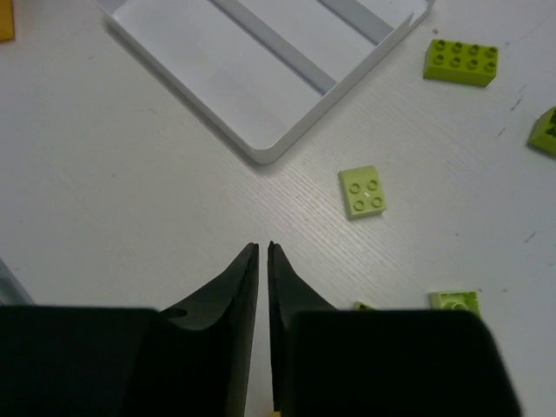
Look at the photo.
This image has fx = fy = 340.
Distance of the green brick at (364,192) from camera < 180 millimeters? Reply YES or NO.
NO
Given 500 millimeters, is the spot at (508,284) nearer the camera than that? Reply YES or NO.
YES
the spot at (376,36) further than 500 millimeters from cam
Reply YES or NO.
NO
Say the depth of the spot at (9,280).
324 millimeters
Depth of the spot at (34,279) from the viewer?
322 millimeters
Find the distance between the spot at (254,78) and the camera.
353 millimeters
